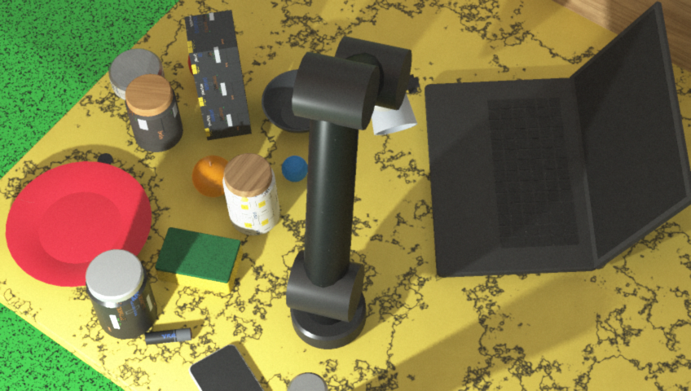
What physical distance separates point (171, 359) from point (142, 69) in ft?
1.618

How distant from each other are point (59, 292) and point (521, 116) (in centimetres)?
74.3

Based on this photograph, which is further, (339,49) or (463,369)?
(463,369)

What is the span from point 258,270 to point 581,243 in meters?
0.471

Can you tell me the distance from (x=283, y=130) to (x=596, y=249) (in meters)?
0.517

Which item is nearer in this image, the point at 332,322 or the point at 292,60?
the point at 332,322

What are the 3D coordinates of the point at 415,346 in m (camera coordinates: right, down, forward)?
(0.099, 0.213, 2.151)

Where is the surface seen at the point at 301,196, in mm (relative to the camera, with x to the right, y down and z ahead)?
(-67, 2, 2293)

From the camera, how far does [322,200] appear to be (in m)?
1.967

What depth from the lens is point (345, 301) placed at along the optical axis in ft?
6.757

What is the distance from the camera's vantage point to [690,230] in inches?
87.88

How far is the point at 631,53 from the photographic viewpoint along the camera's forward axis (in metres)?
2.247

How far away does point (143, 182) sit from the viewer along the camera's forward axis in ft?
7.609

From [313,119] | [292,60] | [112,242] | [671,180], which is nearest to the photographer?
[313,119]

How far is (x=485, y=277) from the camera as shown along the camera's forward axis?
2206mm

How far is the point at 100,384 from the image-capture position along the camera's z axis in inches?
112.44

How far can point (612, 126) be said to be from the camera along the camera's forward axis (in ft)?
7.354
